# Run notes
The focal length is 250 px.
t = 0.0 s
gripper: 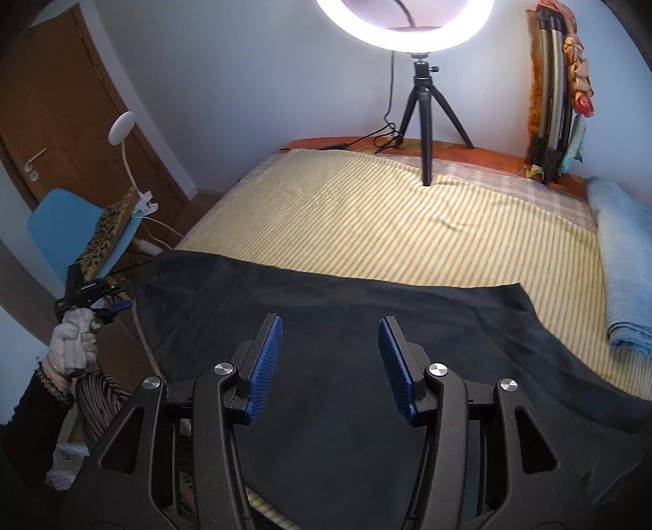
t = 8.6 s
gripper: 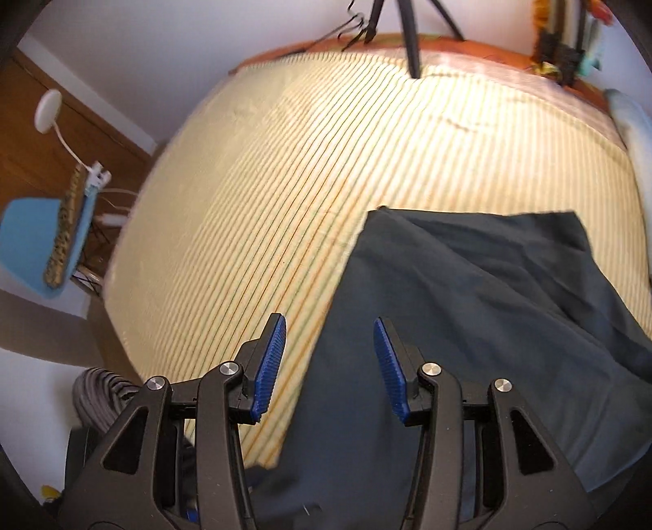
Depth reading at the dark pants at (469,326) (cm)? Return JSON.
{"estimate_cm": 13.6}

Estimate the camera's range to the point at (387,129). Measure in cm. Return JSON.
{"estimate_cm": 21.7}

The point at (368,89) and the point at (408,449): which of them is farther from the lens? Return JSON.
{"estimate": "point at (368,89)"}

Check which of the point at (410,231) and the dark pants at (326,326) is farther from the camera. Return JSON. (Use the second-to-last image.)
{"estimate": "point at (410,231)"}

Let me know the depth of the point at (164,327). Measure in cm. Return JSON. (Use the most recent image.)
{"estimate_cm": 24.1}

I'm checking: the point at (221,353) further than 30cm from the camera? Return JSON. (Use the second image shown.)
{"estimate": false}

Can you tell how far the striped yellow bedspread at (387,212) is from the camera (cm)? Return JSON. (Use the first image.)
{"estimate_cm": 35.3}

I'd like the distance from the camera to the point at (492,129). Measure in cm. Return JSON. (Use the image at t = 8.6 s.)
{"estimate_cm": 17.9}

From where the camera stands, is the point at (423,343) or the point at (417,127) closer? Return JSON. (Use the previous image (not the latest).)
{"estimate": "point at (423,343)"}

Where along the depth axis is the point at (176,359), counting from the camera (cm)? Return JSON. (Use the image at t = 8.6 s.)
{"estimate_cm": 22.1}

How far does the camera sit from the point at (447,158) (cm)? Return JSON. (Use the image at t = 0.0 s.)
{"estimate_cm": 40.6}

